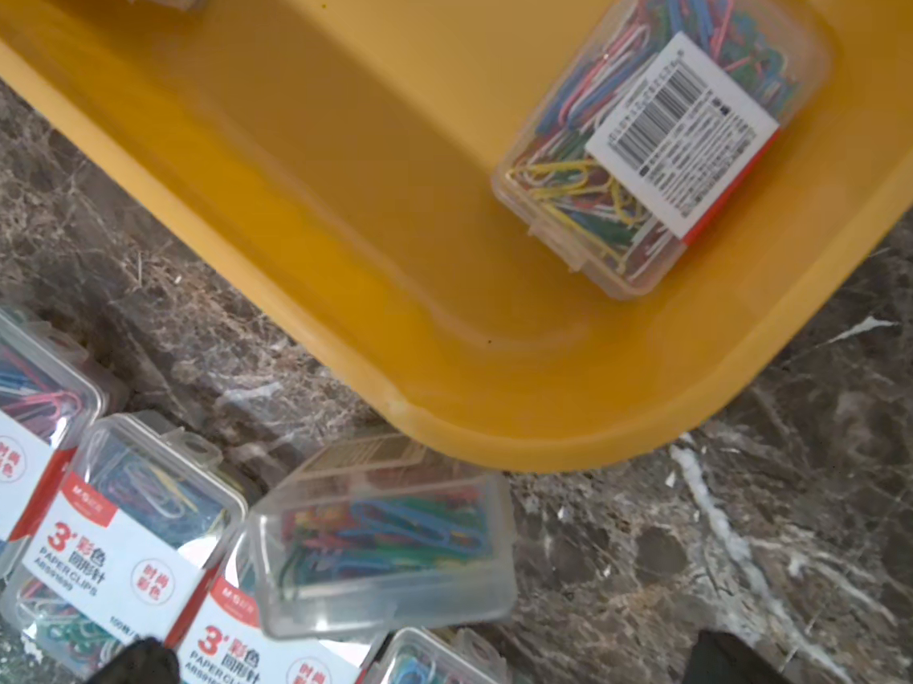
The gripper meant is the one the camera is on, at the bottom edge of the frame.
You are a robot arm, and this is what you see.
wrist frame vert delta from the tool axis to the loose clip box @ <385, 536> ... up 0.9 cm
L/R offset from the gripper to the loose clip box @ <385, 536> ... left 1.0 cm
